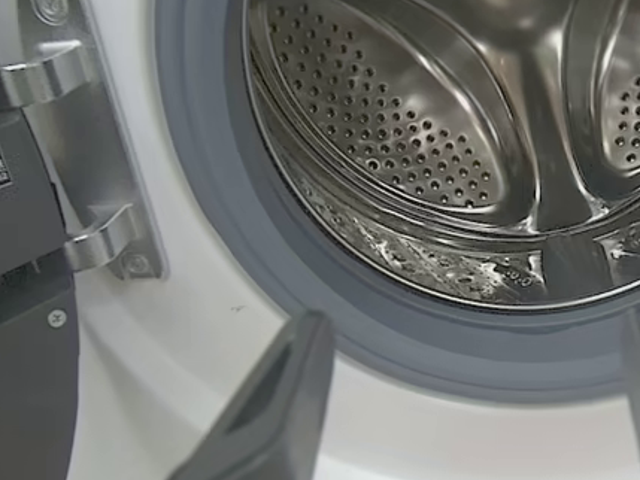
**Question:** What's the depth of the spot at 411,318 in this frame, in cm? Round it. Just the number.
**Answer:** 42

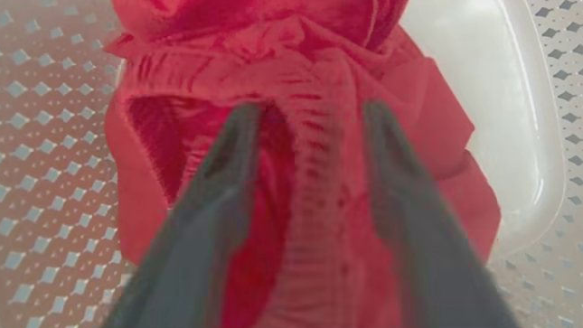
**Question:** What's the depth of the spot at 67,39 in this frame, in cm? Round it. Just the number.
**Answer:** 18

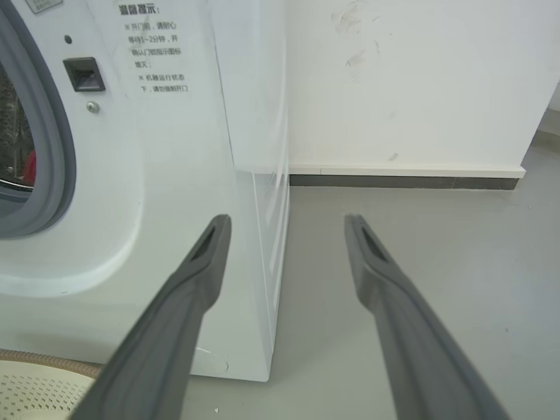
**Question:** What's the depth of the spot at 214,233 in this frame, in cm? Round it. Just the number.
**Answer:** 10

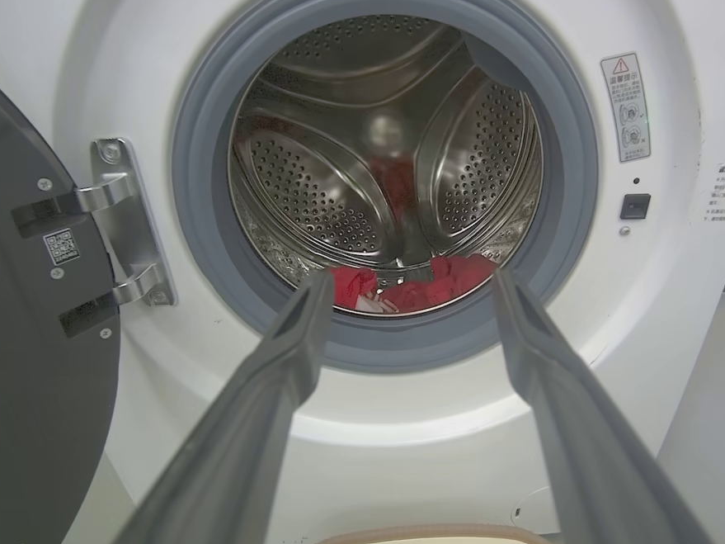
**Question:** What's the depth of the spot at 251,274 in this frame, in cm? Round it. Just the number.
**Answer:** 40

